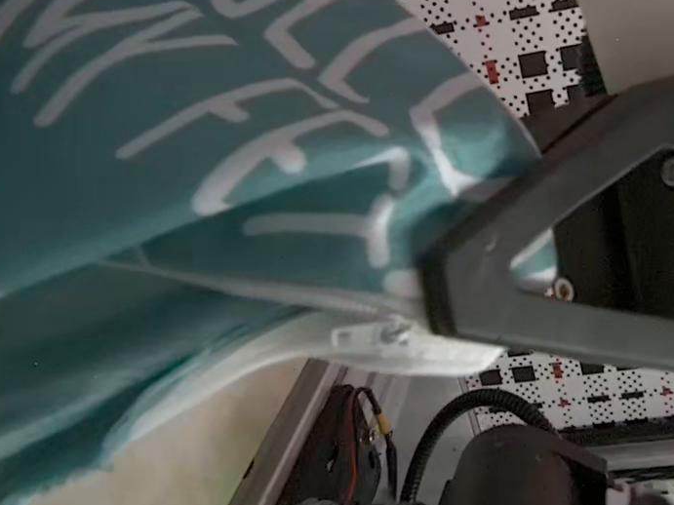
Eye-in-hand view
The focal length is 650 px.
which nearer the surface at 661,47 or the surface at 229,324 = the surface at 229,324
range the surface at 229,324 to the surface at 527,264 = 5.5 centimetres
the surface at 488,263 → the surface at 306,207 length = 3.3 centimetres
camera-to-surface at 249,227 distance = 11.8 centimetres
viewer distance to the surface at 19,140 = 12.4 centimetres
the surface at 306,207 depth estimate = 11.6 centimetres
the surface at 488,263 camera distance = 11.8 centimetres
